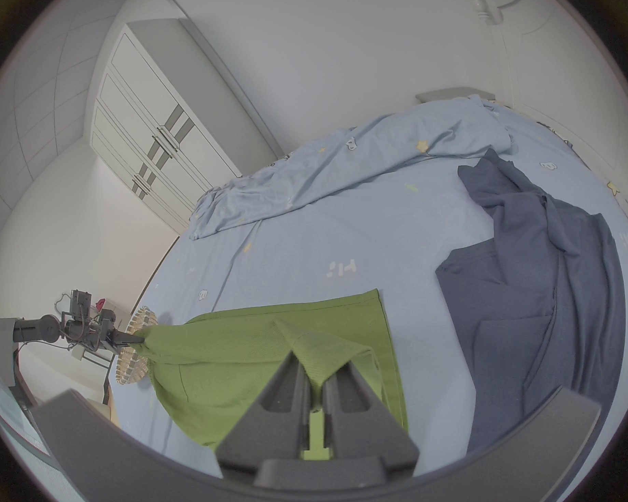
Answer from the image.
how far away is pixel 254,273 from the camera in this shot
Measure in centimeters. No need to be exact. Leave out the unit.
39
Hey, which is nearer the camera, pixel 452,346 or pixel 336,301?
pixel 452,346
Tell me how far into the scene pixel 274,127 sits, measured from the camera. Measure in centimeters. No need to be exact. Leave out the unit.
126
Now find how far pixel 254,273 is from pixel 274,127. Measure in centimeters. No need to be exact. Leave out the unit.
140
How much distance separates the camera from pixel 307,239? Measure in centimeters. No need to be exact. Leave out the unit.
38
